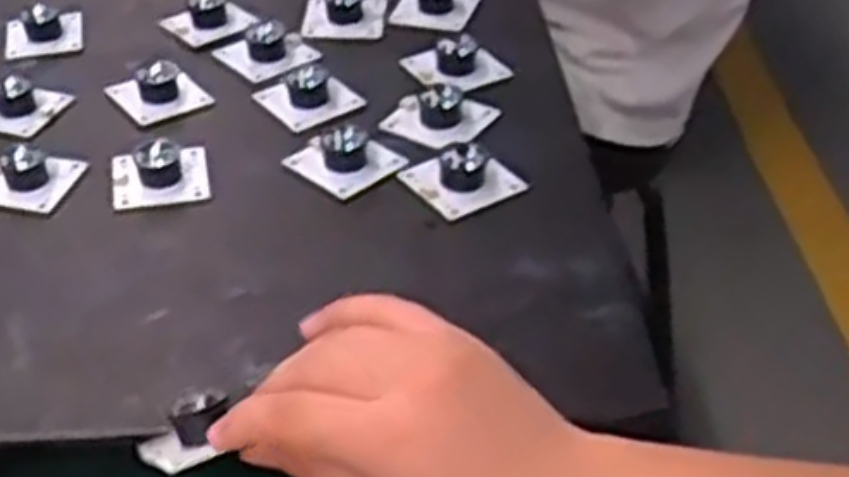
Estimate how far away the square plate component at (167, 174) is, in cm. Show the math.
Edges: (111, 174), (209, 174)
Physical size ≈ 4.6 cm
Size in the image = 209 − 111 = 98 px
Focal length ≈ 1160 px
Depth = focal length × physical size / size in the image = 1160 × 4.6 / 98 = 54.4 cm
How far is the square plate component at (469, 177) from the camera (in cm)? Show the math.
Edges: (397, 177), (527, 190)
Physical size ≈ 6.0 cm
Size in the image = √((527 − 397)² + (190 − 177)²) = 131 px
Depth = focal length × physical size / size in the image = 1160 × 6.0 / 131 = 53.1 cm
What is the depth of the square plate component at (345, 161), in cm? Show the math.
Edges: (283, 165), (407, 159)
Physical size ≈ 5.8 cm
Size in the image = √((407 − 283)² + (165 − 159)²) = 124 px
Depth = focal length × physical size / size in the image = 1160 × 5.8 / 124 = 54.3 cm
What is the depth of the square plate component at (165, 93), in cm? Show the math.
Edges: (105, 92), (213, 103)
Physical size ≈ 5.6 cm
Size in the image = √((213 − 105)² + (103 − 92)²) = 109 px
Depth = focal length × physical size / size in the image = 1160 × 5.6 / 109 = 59.6 cm
